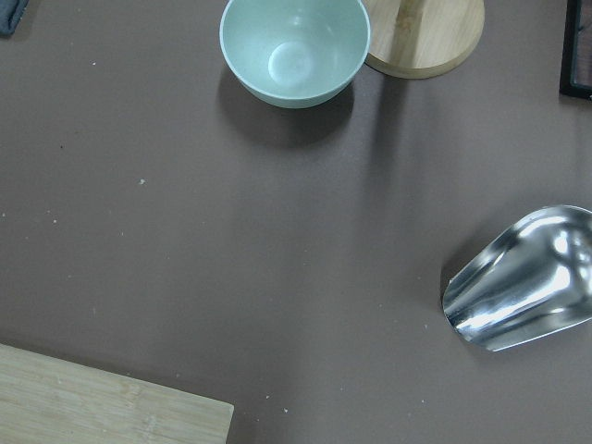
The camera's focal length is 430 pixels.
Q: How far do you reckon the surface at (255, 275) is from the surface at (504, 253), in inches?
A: 8.5 inches.
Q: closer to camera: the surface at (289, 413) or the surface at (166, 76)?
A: The surface at (289, 413).
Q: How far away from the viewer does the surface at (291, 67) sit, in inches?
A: 16.6 inches.
